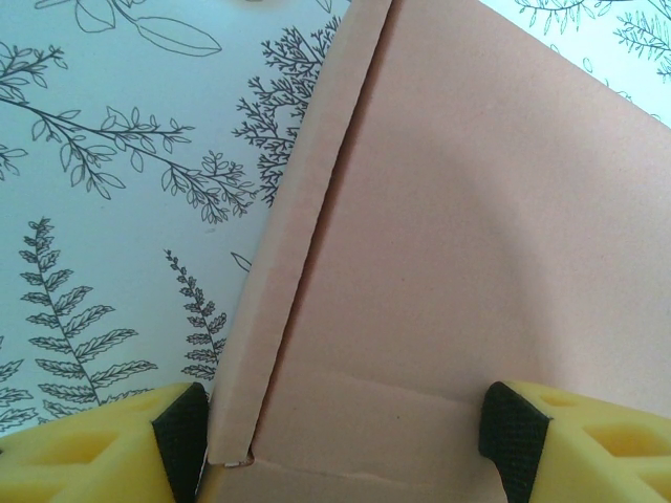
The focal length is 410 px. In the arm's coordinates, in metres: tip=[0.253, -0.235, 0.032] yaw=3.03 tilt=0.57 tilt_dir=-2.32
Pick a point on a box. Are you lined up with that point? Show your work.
Box: pixel (451, 241)
Spot straight below the gripper: (346, 401)
Error right in the picture ≈ 0.027 m
Error up in the picture ≈ 0.036 m
Picture right, in the arm's axes = (cos(yaw), sin(yaw)) = (cos(3.03), sin(3.03)) = (-0.994, 0.111)
Picture up, in the arm's axes = (-sin(yaw), cos(yaw)) = (-0.111, -0.994)
Move = error right × picture right + error up × picture up = 0.027 × (-0.994, 0.111) + 0.036 × (-0.111, -0.994) = (-0.031, -0.033) m
New position = tip + move = (0.253, -0.235) + (-0.031, -0.033) = (0.222, -0.268) m
Length of the move = √((-0.031)² + (-0.033)²) = 0.045 m
Lined up (within 0.02 m)? 0.045 ≥ 0.02, so no
